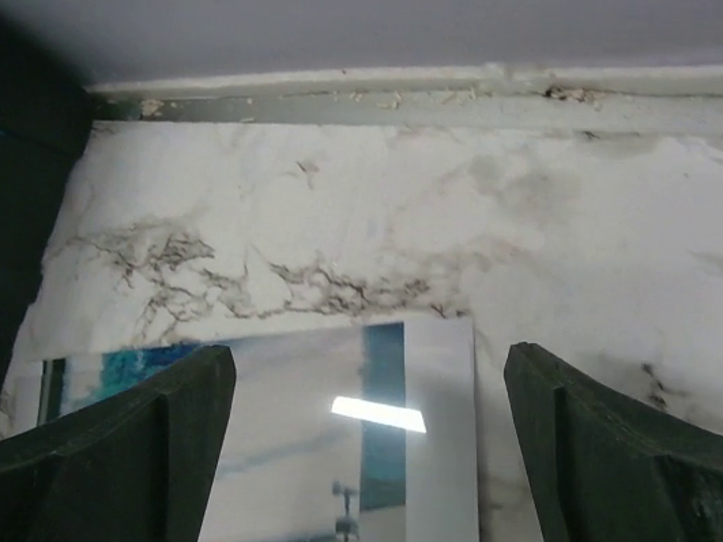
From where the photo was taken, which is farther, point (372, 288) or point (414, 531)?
point (372, 288)

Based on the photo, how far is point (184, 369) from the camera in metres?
0.121

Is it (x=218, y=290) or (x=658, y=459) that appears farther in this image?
(x=218, y=290)

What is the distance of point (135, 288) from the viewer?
30.5 cm

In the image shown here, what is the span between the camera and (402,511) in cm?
19.3

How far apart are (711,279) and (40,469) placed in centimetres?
17.5

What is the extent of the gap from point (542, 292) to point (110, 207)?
0.268 m

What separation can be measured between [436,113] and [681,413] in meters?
0.149

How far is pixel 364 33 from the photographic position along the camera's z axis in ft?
0.727

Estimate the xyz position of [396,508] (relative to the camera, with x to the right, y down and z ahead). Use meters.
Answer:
(0.013, 0.088, 0.195)

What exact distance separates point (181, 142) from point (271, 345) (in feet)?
0.466

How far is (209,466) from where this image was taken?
0.423 ft

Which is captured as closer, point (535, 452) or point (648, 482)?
point (648, 482)

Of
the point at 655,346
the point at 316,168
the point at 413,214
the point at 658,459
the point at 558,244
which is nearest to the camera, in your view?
the point at 658,459

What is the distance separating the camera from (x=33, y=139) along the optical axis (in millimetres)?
333

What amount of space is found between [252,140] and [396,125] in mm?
85

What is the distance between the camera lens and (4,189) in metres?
0.328

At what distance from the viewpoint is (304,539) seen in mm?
211

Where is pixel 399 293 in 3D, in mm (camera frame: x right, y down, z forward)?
(16, 9, 215)

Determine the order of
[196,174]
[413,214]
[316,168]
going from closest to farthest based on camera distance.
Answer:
[413,214], [316,168], [196,174]

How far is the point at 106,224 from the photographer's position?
0.333 metres

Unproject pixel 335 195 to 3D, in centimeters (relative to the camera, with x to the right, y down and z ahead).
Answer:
(-1.1, -3.4, 24.5)

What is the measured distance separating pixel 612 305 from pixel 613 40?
9.1cm
